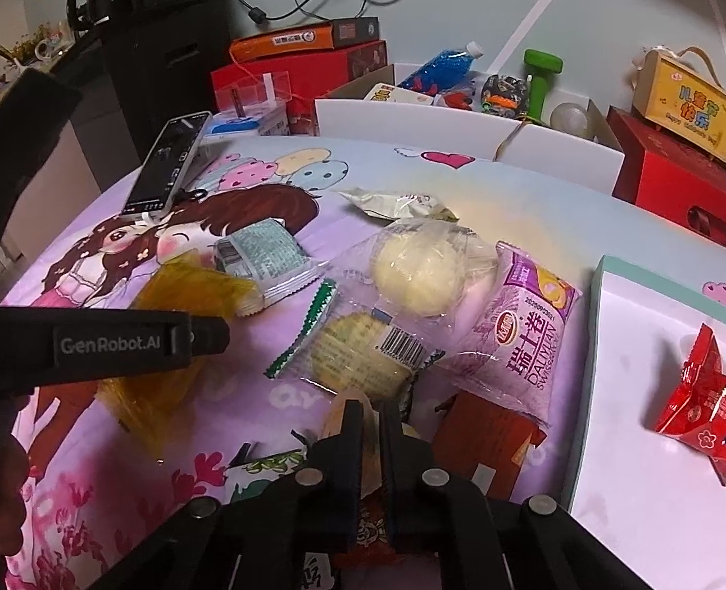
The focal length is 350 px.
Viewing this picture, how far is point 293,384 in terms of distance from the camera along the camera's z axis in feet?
0.600

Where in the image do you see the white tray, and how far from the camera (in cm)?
(641,485), 11.7 cm

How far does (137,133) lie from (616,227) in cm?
75.1

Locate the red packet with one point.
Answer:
(709, 406)

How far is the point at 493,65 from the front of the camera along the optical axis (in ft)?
1.766

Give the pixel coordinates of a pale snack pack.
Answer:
(371, 461)

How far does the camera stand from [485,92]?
52.1cm

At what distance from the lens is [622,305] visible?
199mm

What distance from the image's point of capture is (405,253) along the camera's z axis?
0.191 meters

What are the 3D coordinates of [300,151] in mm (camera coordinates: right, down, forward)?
(-74, -170, 381)

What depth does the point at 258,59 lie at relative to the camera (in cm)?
53.1

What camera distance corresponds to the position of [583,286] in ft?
0.711

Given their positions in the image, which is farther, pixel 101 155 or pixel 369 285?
pixel 101 155

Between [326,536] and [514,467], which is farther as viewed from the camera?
[514,467]

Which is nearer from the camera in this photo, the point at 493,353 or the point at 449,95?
the point at 493,353

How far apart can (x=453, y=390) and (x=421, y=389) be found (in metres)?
0.018

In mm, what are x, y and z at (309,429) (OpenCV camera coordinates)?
(-27, 68, 165)

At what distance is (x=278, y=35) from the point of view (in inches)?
19.21

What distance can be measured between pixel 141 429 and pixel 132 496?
0.052 m

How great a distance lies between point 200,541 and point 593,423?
0.187 m
